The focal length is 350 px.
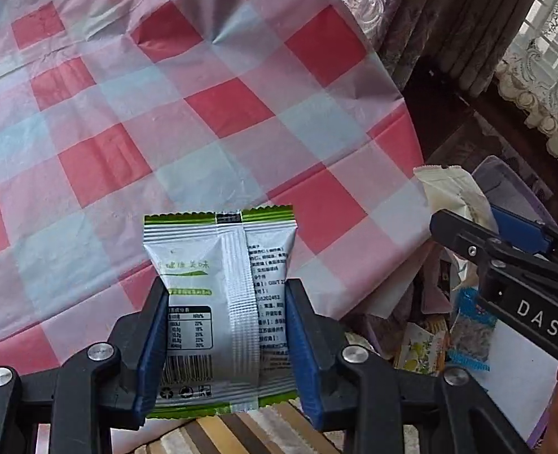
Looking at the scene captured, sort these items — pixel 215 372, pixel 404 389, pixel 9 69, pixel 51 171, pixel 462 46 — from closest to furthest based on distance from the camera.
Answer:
pixel 404 389 < pixel 215 372 < pixel 51 171 < pixel 9 69 < pixel 462 46

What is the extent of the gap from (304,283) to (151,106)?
18.0 centimetres

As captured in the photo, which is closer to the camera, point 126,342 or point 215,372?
point 126,342

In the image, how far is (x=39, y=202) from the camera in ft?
0.643

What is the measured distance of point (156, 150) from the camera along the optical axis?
235 mm

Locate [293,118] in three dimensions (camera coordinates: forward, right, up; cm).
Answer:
(27.8, 1.3, 8.9)

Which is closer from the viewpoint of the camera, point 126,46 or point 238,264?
point 238,264

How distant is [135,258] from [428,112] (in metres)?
1.619

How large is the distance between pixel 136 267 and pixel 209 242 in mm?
100

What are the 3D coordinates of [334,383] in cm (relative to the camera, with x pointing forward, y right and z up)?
(7.4, 1.4, -3.6)

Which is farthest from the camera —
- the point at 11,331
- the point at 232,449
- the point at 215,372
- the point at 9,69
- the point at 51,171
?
the point at 9,69

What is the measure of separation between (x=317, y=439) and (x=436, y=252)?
299mm

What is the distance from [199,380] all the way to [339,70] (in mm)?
271

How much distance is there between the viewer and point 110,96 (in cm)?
24.8

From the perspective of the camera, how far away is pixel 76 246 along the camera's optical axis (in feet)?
0.625

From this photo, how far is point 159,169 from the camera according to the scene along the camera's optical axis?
22.8 centimetres

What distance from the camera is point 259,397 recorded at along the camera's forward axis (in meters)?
0.105

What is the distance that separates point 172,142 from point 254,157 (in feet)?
0.202

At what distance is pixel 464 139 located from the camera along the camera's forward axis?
1492mm

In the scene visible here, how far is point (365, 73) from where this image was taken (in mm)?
278

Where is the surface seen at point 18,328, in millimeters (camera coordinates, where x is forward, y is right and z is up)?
(158, -150, -65)

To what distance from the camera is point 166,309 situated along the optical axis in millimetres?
100

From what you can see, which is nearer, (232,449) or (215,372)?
(215,372)
